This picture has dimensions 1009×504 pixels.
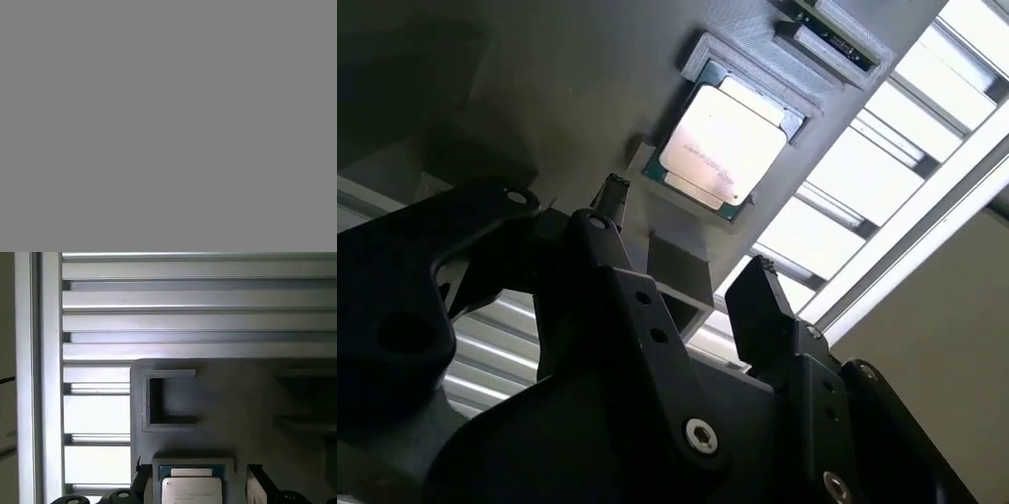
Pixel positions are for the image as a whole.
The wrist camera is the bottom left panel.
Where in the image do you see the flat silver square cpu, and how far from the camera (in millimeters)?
[192, 502], 189 millimeters

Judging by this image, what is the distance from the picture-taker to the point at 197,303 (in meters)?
0.211

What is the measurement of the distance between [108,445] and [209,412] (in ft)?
0.271

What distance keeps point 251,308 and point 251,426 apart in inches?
3.51

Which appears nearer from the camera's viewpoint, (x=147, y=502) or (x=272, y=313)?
(x=147, y=502)

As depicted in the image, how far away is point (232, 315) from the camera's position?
21.0 centimetres

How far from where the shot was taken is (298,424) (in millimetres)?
169

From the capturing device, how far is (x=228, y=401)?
0.666 ft

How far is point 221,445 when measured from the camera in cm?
20.3

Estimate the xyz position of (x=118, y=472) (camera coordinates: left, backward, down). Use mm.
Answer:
(39, -214, 74)

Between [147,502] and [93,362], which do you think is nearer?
[147,502]

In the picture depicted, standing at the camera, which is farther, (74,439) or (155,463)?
(74,439)

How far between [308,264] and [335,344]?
6.4 centimetres

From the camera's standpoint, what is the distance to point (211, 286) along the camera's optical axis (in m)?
0.211

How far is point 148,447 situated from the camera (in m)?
0.205

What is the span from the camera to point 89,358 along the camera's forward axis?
8.49 inches

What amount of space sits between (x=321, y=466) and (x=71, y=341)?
213mm

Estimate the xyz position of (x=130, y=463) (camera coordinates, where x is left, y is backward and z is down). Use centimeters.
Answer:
(3.0, -21.3, 6.7)
